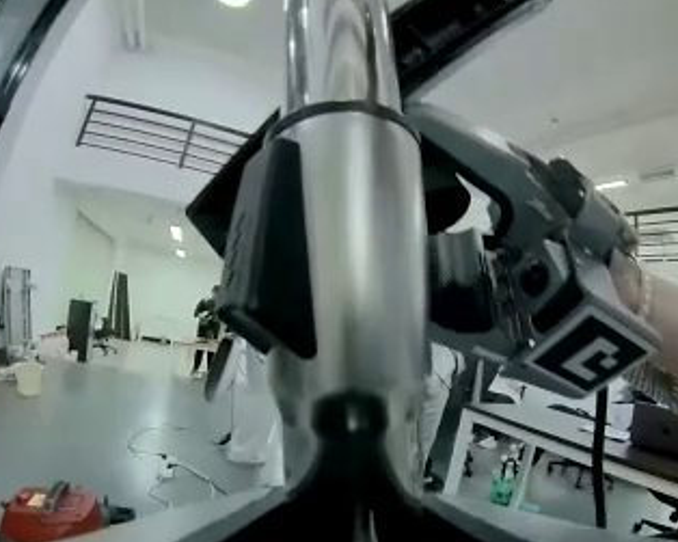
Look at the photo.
> I need to know which is nearer the camera, the wand located at (355, 152) or pixel (191, 175).
the wand located at (355, 152)
> From where the camera stands, is pixel (506, 422) or pixel (588, 104) closer?
pixel (506, 422)
> how far is pixel (180, 482) from the wand located at (355, 152) in real life
(Unit: feet)
about 6.8 ft
> If I'm looking through this camera, how far away is pixel (180, 482) (feet)?
about 5.0 ft
> need distance pixel (573, 145) to pixel (191, 175)
(Unit: feet)
about 22.3 ft
> So how far away from us is pixel (573, 145) in this picture (feet)?
about 18.1 ft
